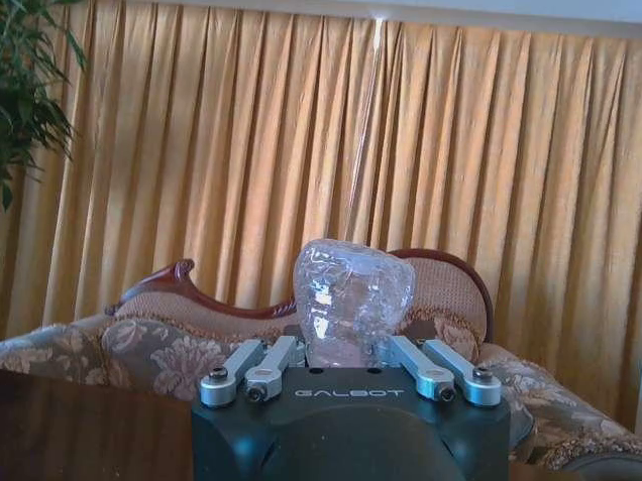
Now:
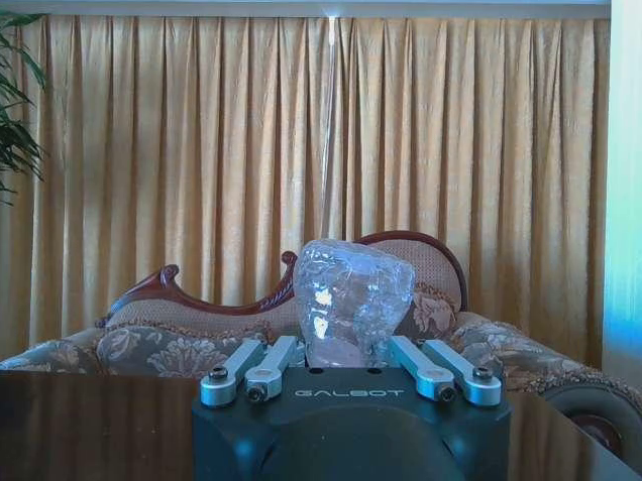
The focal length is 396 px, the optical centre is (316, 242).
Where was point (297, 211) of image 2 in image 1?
[322, 216]
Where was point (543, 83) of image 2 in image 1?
[599, 106]
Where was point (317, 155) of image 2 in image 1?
[349, 161]
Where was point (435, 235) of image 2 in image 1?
[464, 257]
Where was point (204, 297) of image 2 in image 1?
[218, 297]
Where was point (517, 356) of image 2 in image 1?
[547, 407]
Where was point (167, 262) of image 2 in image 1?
[184, 256]
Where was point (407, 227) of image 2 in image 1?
[435, 246]
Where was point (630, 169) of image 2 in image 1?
out of view
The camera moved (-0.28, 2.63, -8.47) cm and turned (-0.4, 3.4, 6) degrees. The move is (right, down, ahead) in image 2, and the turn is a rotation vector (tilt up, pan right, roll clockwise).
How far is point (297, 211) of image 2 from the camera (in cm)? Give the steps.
Same point in image 1: (322, 216)
Lens distortion: small
Without the rotation = (322, 216) rotated by (0.4, -3.4, -6) degrees = (296, 214)
Shift in y = 214 - 211 = 3 px, too small to triangulate
Depth ≈ 232.5 cm
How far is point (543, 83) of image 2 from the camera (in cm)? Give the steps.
Same point in image 1: (599, 106)
Lens distortion: small
Without the rotation = (599, 106) rotated by (0.4, -3.4, -6) degrees = (551, 82)
Shift in x = 551 - 543 = 8 px, too small to triangulate
Depth ≈ 233.6 cm
